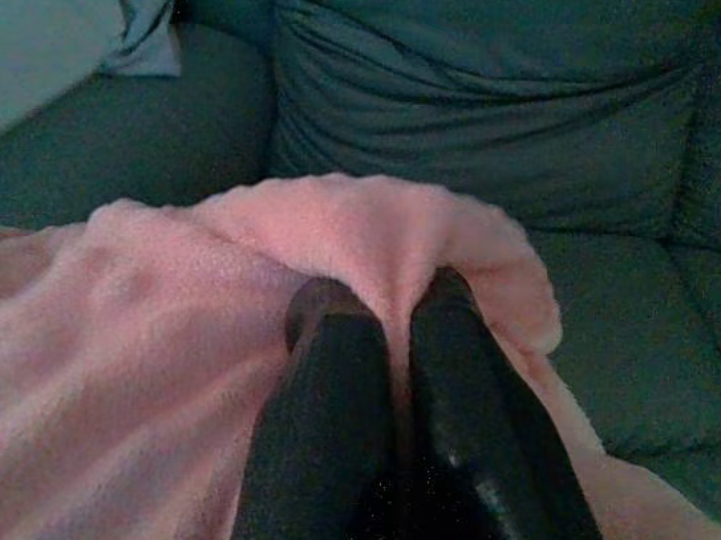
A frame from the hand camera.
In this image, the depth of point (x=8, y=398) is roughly 9.2cm.
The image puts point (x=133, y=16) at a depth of 55.3cm.
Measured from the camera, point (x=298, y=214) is 10.3cm away.
